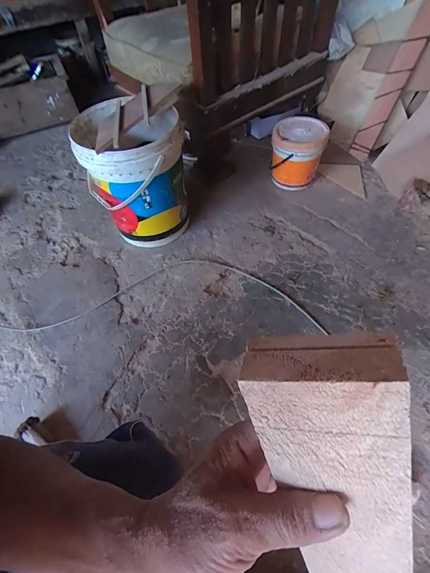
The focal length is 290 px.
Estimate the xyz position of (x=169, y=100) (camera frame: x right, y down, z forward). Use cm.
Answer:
(-12.7, -51.9, 80.3)

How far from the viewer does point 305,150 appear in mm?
1017

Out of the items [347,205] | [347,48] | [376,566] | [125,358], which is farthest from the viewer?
[347,48]

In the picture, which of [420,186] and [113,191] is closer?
[113,191]

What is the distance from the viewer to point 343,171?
1.205 m

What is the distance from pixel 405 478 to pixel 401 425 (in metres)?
0.040

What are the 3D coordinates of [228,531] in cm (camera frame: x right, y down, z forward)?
(0.7, 12.9, 15.2)

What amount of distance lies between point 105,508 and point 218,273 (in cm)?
77.3

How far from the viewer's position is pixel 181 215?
3.177ft

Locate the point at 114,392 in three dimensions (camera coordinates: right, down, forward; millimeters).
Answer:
(-260, 273, 743)

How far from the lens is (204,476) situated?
0.178 metres

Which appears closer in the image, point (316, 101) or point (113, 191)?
point (113, 191)

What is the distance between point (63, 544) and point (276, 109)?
1477 mm

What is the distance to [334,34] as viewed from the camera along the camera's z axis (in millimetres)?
1163

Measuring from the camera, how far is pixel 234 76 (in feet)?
3.469

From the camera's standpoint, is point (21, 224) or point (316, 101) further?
point (316, 101)

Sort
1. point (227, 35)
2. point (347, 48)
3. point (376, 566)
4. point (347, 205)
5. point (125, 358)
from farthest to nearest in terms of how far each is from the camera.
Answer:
point (347, 48) > point (347, 205) > point (227, 35) > point (125, 358) > point (376, 566)

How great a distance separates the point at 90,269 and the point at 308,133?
35.54 inches

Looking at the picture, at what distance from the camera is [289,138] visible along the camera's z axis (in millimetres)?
1022

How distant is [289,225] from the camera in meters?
1.053

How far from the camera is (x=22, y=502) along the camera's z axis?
22.0 centimetres

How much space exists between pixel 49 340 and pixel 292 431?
0.847m

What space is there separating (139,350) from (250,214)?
24.80 inches
